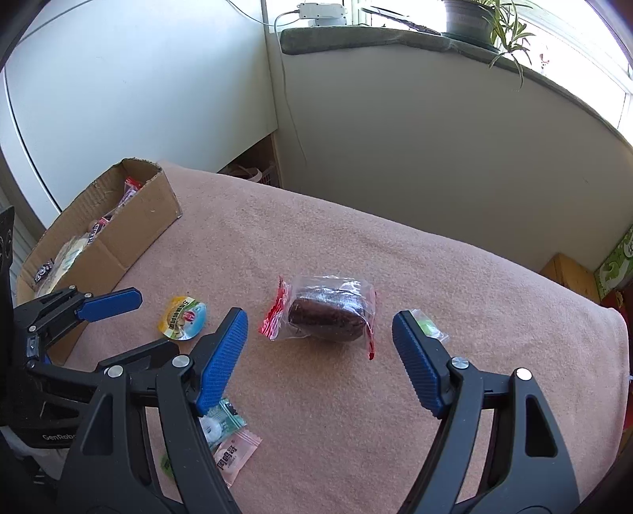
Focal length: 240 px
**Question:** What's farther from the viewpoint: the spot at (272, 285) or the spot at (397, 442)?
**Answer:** the spot at (272, 285)

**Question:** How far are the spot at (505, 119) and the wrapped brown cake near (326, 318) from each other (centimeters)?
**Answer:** approximately 55.6cm

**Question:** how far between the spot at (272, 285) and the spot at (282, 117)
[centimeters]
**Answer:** approximately 62.0cm

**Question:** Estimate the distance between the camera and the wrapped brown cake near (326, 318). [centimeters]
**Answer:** approximately 13.9cm

